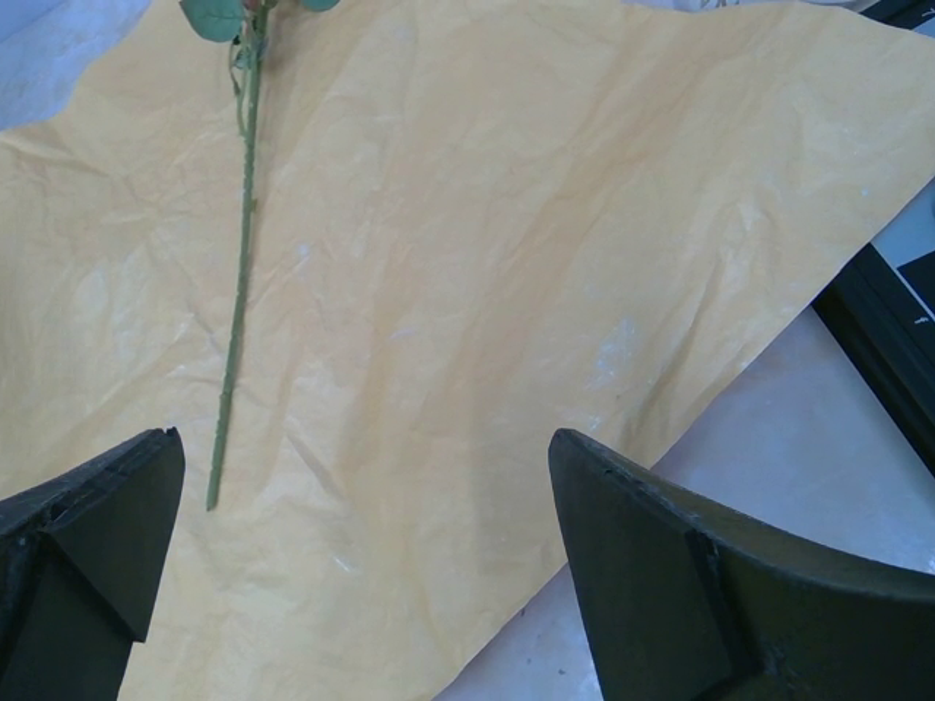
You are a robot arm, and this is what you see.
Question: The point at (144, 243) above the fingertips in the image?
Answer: Yes.

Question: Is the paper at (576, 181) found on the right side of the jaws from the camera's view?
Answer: Yes.

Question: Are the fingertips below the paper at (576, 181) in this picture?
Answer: Yes.

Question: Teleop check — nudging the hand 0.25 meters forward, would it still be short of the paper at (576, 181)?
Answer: No.

